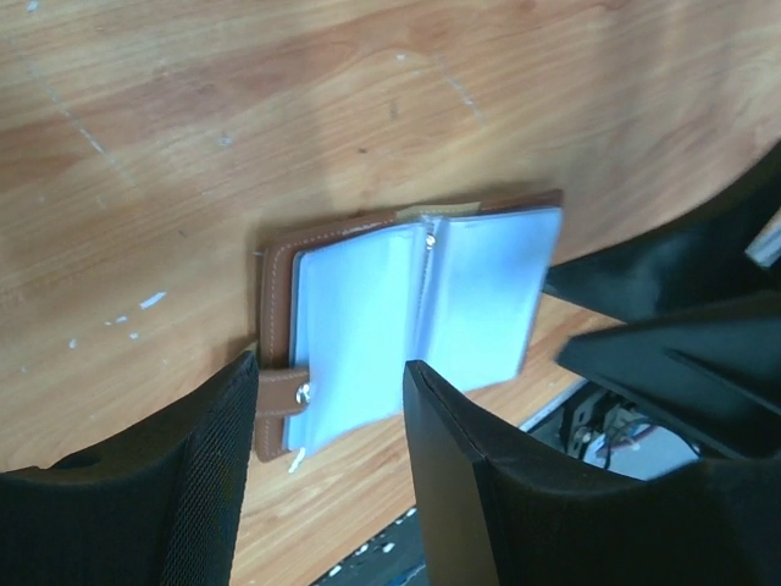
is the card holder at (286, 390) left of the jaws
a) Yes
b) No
a
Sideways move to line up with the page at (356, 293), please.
Right: 0.9 centimetres.
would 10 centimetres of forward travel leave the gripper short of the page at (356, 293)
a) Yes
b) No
b
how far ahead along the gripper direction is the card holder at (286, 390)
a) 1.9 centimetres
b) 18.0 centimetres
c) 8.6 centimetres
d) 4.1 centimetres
a
